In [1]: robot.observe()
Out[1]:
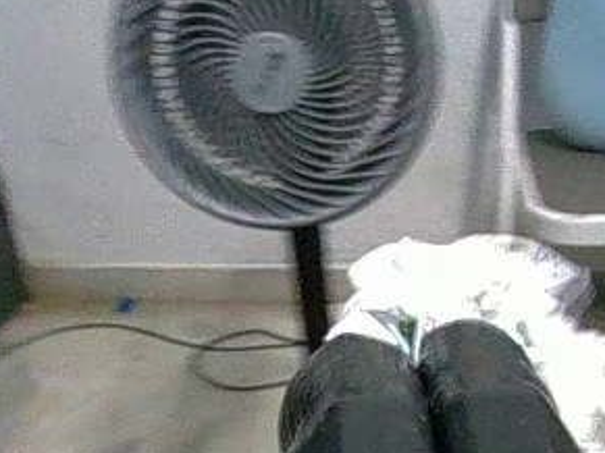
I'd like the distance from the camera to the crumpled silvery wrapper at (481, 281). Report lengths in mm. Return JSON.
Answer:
{"estimate_mm": 113}
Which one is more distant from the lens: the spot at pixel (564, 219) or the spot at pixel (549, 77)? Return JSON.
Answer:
{"estimate": "spot at pixel (549, 77)"}
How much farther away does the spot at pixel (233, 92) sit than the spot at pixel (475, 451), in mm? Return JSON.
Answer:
{"estimate_mm": 593}
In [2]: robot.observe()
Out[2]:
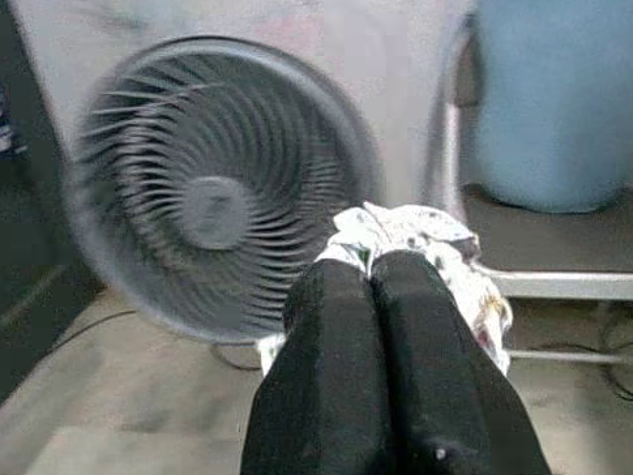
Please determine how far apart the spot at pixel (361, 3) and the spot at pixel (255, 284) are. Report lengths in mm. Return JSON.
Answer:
{"estimate_mm": 759}
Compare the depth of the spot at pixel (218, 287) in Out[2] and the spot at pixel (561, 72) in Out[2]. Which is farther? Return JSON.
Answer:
{"estimate": "spot at pixel (561, 72) in Out[2]"}
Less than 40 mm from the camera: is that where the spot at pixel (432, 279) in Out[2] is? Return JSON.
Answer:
{"estimate": false}
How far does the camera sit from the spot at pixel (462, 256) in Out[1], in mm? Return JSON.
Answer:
{"estimate_mm": 117}
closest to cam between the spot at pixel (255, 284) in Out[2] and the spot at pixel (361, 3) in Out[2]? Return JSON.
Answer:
{"estimate": "spot at pixel (255, 284) in Out[2]"}
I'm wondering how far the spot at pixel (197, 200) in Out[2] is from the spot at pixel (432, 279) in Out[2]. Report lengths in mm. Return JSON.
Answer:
{"estimate_mm": 352}
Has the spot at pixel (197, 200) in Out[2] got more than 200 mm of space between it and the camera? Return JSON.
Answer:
{"estimate": true}
